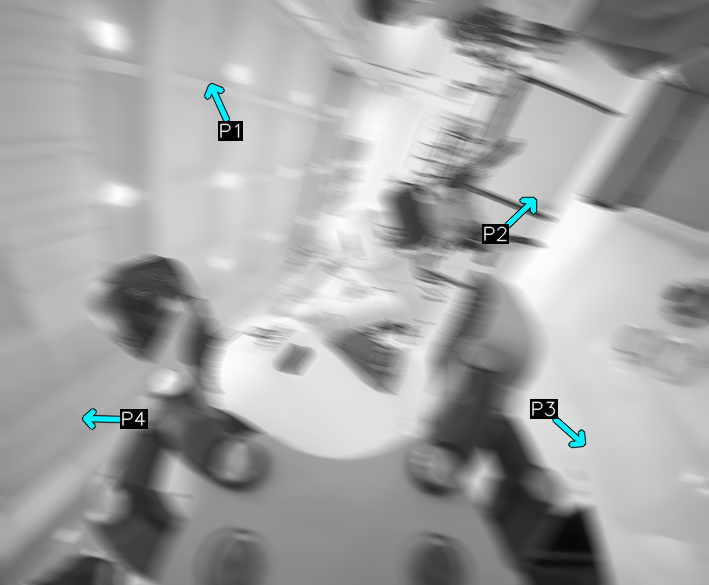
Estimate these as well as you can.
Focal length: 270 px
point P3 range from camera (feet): 1.0
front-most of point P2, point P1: point P2
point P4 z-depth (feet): 15.1
